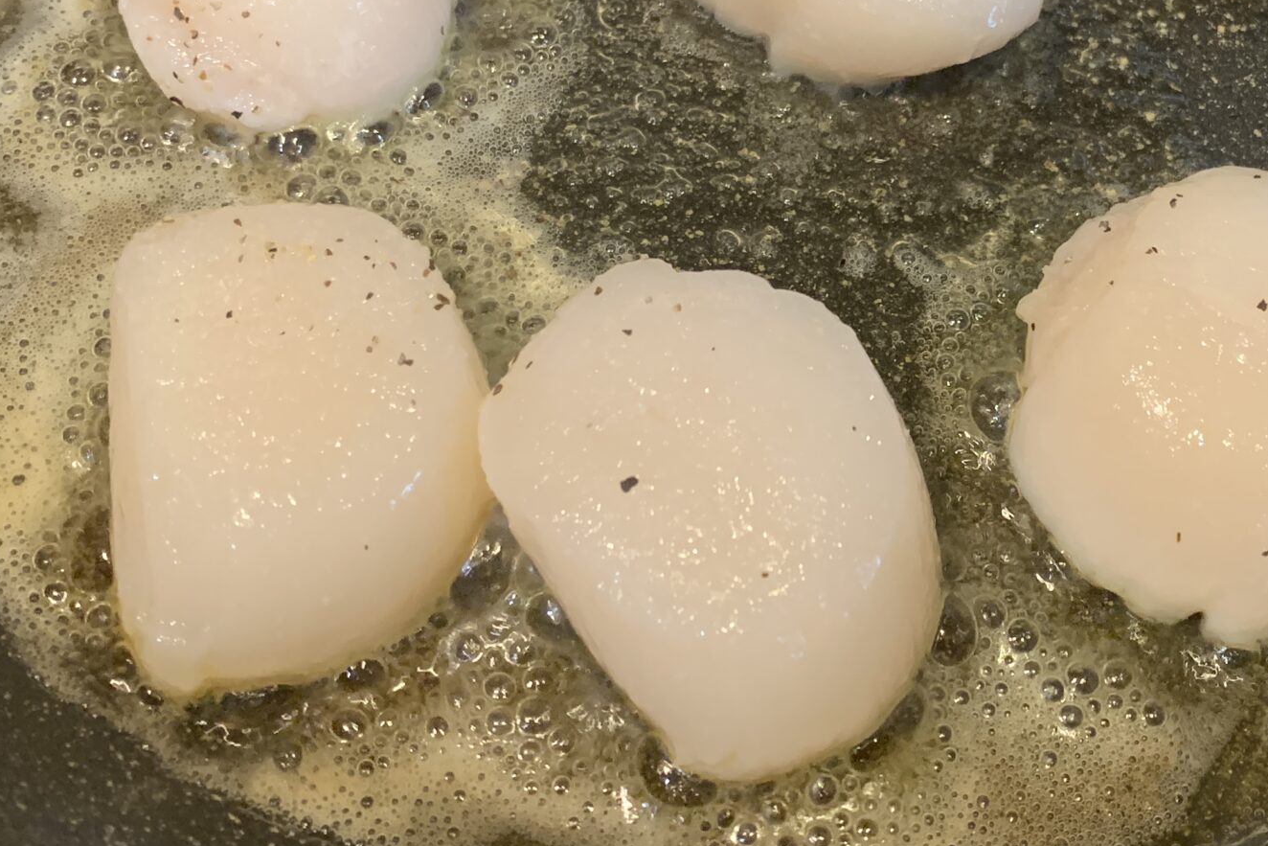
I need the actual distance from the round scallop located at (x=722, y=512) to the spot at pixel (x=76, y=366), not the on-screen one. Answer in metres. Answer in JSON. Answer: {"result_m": 0.081}
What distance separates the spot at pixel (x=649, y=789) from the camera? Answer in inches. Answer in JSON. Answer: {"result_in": 9.0}
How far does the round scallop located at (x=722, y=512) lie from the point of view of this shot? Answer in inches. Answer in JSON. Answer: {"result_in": 8.8}
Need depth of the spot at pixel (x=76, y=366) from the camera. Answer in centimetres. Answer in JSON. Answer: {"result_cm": 24.6}
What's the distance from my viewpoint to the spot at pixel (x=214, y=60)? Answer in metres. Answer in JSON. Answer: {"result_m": 0.255}
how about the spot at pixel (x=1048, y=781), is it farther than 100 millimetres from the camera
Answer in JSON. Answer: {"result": true}
